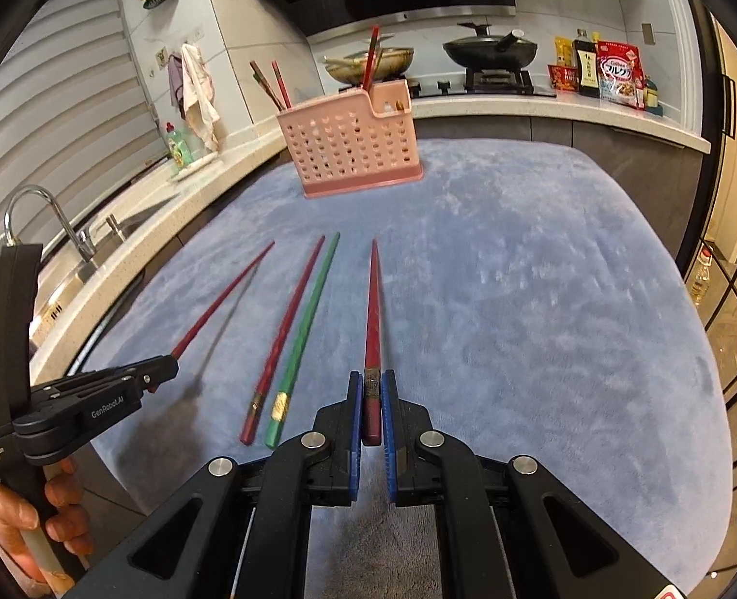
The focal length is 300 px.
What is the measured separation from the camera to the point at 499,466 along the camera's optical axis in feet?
0.213

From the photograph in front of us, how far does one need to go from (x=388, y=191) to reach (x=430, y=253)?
0.164 m

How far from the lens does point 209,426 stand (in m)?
0.190

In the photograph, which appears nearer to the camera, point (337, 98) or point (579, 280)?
point (579, 280)

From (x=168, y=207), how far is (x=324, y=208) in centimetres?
38.2

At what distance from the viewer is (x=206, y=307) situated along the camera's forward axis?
0.296 meters

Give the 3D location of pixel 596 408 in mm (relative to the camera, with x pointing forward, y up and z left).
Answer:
(135, -66, -139)

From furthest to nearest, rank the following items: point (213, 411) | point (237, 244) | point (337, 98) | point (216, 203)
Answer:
point (216, 203)
point (237, 244)
point (337, 98)
point (213, 411)

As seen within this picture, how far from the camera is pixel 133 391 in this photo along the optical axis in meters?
0.121

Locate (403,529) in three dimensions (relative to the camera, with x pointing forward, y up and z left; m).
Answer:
(0.121, -0.118, -0.017)

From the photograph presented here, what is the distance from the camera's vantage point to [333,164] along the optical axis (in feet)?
1.300

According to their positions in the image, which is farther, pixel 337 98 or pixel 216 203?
pixel 216 203

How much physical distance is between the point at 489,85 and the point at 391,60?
32.1 centimetres

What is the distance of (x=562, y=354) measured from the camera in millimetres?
168

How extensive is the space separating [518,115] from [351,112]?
0.522 meters

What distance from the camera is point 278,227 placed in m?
0.387

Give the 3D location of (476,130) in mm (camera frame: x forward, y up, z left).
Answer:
(658, 443, -278)

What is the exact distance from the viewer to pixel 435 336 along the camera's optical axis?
20.6 centimetres

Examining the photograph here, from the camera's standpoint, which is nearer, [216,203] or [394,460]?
[394,460]

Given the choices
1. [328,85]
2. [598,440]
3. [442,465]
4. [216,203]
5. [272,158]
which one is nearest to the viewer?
[442,465]

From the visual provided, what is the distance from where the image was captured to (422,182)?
391 mm

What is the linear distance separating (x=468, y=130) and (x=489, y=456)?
2.529 feet

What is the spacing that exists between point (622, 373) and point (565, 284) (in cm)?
8.9
